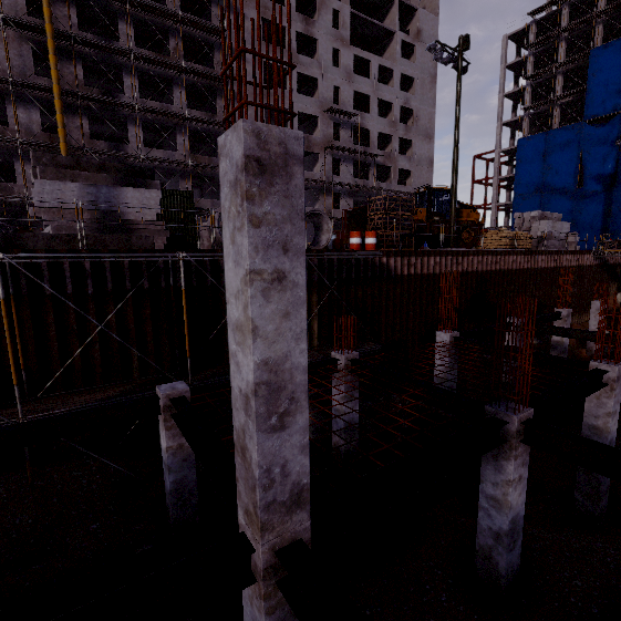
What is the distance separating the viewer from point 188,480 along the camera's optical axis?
8.26 metres

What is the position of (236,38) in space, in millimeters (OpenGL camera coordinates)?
(-629, 2327, -3080)

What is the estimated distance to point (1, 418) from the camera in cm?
879

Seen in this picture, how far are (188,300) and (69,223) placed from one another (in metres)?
5.26

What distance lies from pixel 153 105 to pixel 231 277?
36.1m

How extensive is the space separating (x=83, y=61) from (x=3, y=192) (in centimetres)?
1311

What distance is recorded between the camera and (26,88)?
26977mm

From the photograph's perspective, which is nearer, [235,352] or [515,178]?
[235,352]

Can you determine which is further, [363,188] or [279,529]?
[363,188]

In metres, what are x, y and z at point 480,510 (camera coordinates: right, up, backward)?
(3.44, -4.04, -7.00)

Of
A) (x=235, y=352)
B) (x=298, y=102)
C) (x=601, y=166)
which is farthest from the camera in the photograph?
(x=601, y=166)

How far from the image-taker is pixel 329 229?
15.7 metres

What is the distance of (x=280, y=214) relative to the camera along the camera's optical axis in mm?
3257

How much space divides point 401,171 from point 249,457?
5559cm

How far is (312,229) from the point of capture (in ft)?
148

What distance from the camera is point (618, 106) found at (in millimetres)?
40660

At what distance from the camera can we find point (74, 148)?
2794cm

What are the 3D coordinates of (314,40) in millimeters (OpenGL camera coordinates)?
(570, 30902, -41018)

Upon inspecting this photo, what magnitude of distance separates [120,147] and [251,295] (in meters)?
34.8

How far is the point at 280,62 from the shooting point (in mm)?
3139

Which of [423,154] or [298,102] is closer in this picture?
[298,102]

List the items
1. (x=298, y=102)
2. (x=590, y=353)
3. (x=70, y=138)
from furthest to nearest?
(x=298, y=102) → (x=70, y=138) → (x=590, y=353)

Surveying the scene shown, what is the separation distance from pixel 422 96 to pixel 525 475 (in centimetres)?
5548
